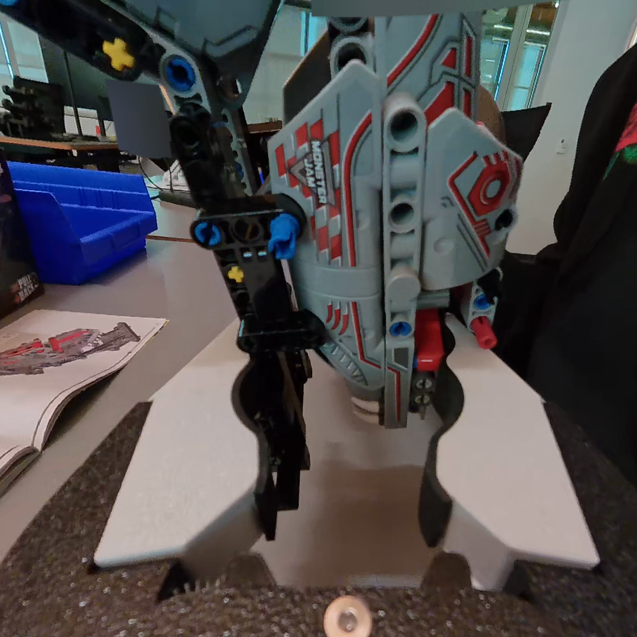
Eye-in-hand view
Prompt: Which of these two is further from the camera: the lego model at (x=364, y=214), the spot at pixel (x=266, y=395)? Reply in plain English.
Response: Comparing the lego model at (x=364, y=214) with the spot at pixel (x=266, y=395), the object at greater depth is the spot at pixel (x=266, y=395).

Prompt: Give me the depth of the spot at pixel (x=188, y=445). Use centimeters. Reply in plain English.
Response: The spot at pixel (x=188, y=445) has a depth from the camera of 8.1 centimeters.

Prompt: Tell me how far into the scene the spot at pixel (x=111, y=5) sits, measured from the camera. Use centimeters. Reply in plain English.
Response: The camera sees the spot at pixel (x=111, y=5) at a depth of 7.6 centimeters.

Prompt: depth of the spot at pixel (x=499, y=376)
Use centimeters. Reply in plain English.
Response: Relative to the camera, the spot at pixel (x=499, y=376) sits at a depth of 9.6 centimeters.

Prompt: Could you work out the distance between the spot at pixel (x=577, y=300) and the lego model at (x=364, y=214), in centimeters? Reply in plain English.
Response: In the real scene, the spot at pixel (x=577, y=300) and the lego model at (x=364, y=214) are separated by 23.8 centimeters, point to point.

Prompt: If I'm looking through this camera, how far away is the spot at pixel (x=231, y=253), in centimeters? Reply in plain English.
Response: In camera coordinates, the spot at pixel (x=231, y=253) has a depth of 9.4 centimeters.

